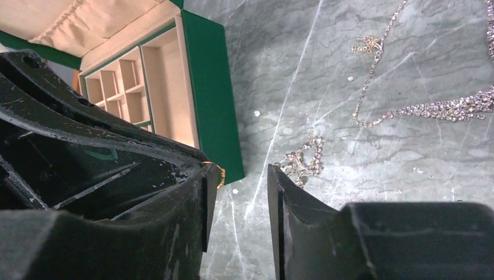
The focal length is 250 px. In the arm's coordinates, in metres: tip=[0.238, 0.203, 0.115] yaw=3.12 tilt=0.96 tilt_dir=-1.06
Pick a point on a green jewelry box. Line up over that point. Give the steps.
Green jewelry box: pixel (155, 79)
Spot straight below the gripper: (313, 150)
Error right in the image ≈ -0.165 m
Error up in the image ≈ 0.073 m
Image right, in the arm's axes = (cos(yaw), sin(yaw)) = (cos(3.12), sin(3.12)) = (-1.000, 0.022)
Image up, in the arm's axes = (-sin(yaw), cos(yaw)) = (-0.022, -1.000)
Move = error right · image right + error up · image up = -0.165 · (-1.000, 0.022) + 0.073 · (-0.022, -1.000) = (0.163, -0.077) m
New position = tip + move = (0.238, 0.203) + (0.163, -0.077) = (0.401, 0.126) m
Length of the move = √(0.163² + (-0.077)²) = 0.180 m
Lined up to begin with (within 0.02 m)? 0.180 ≥ 0.02, so no
